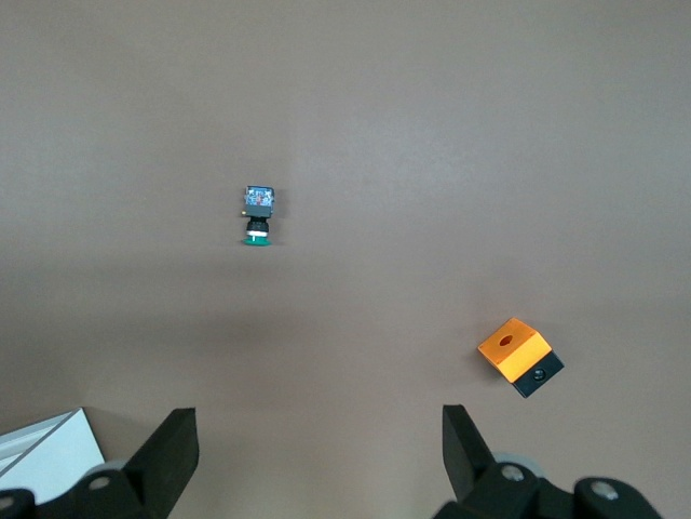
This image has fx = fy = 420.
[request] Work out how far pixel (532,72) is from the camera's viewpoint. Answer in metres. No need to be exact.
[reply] 0.57 m
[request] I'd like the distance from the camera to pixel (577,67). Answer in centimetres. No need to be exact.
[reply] 57 cm
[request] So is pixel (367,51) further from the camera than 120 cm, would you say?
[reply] no
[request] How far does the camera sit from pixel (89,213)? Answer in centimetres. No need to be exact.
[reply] 57 cm
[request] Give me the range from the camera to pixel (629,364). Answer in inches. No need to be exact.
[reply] 25 in
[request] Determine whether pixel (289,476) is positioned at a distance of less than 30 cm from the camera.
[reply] no
